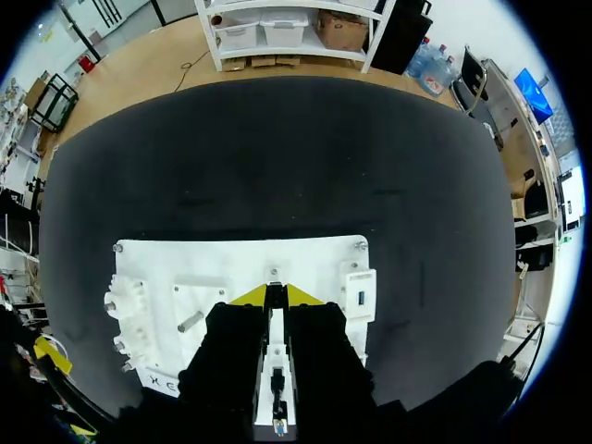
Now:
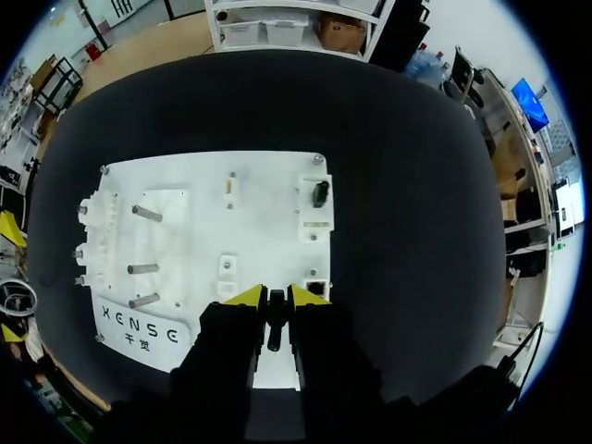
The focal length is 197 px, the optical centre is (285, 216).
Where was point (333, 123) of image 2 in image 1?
[371, 190]
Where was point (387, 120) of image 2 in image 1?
[421, 174]
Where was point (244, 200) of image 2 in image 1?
hidden
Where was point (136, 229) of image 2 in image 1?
[176, 320]
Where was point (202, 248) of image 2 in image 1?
hidden
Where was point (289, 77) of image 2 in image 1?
[317, 123]
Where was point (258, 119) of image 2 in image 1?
[290, 193]
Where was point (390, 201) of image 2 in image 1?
[421, 269]
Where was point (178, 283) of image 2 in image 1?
hidden
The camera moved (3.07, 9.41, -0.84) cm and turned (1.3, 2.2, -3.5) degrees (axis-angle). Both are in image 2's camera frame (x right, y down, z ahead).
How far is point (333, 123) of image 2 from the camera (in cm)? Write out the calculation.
In image 1: (371, 190)
Lens distortion: too large to triangulate
Estimated depth ≈ 21.4 cm
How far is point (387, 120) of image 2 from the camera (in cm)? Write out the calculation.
In image 1: (421, 174)
Lens distortion: too large to triangulate
Estimated depth ≈ 22.3 cm
